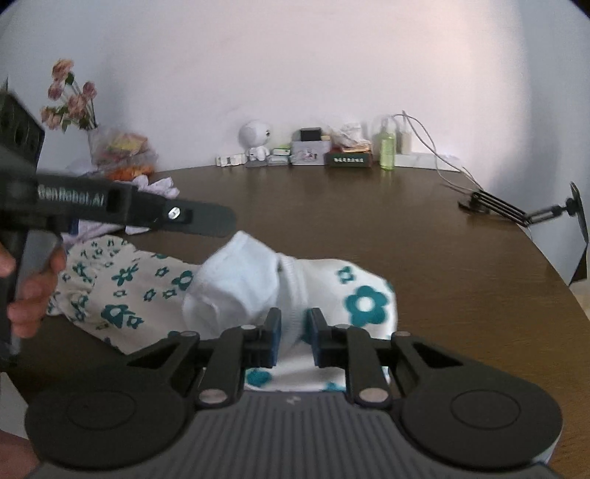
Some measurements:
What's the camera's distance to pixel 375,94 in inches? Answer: Roughly 23.4 in.
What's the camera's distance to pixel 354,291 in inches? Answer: Roughly 5.8 in.
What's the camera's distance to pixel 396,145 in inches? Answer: Roughly 23.7 in.
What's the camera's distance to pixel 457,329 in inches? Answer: Roughly 7.3 in.
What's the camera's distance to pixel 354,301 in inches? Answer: Roughly 5.6 in.
